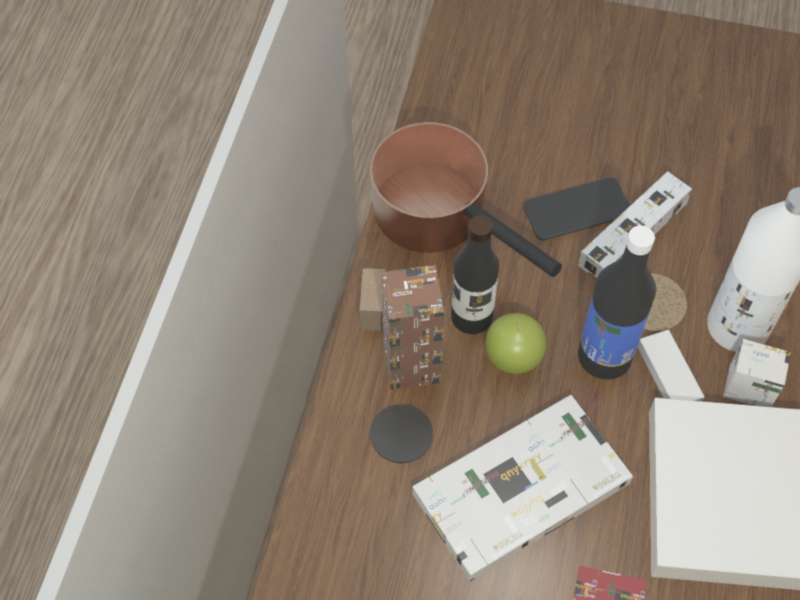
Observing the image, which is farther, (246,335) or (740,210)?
(246,335)

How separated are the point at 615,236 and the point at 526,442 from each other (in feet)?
1.141

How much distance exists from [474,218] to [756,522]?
0.520 metres

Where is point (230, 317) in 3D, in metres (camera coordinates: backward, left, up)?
(-1.847, 0.261, -0.027)

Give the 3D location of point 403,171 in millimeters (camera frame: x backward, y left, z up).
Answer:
(-1835, -5, 197)

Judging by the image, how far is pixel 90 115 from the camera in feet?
9.850

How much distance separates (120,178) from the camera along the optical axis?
2903 millimetres

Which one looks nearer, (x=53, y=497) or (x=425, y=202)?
(x=425, y=202)

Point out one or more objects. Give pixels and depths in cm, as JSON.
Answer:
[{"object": "coaster", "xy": [401, 433], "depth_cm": 161.4}, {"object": "bottle", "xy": [619, 310], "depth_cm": 149.8}]

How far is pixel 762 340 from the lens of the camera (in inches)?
65.40

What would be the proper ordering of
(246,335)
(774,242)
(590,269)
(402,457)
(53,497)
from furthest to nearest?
(53,497)
(246,335)
(590,269)
(402,457)
(774,242)

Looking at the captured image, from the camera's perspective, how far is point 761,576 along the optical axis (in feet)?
4.845

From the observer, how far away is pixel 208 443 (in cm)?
187.0

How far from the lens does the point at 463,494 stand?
1544 millimetres

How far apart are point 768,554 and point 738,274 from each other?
1.165 ft

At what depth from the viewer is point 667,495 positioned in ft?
5.000

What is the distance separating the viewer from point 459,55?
77.09 inches

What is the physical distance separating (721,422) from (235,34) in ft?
6.477
